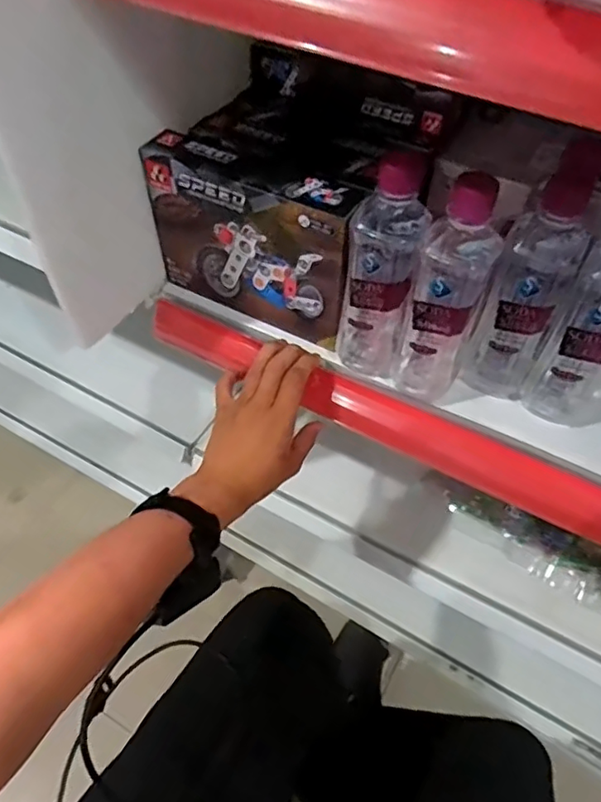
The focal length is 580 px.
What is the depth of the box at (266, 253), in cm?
54.3
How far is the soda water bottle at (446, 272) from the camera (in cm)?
46.3
